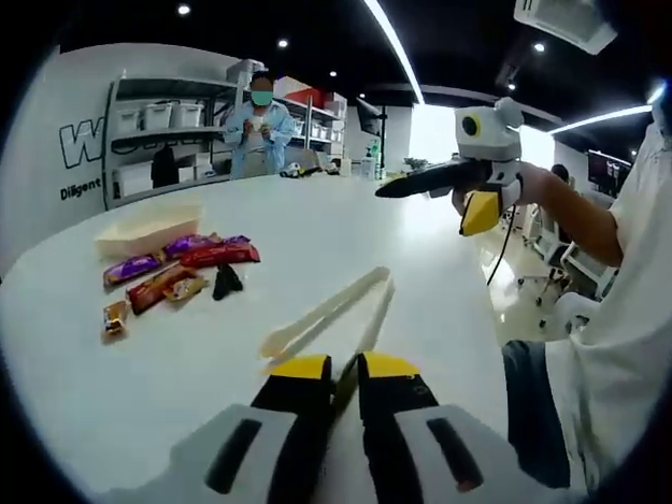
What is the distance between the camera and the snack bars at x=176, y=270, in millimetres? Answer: 182 mm.
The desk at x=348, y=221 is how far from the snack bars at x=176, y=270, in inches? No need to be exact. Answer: 12 in.
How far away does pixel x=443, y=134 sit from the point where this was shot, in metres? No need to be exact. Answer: 4.23 m.
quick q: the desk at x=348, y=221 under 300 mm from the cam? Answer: No.
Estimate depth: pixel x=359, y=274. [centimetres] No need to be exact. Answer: 23 cm.
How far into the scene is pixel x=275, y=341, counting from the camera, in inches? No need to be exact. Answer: 5 in.
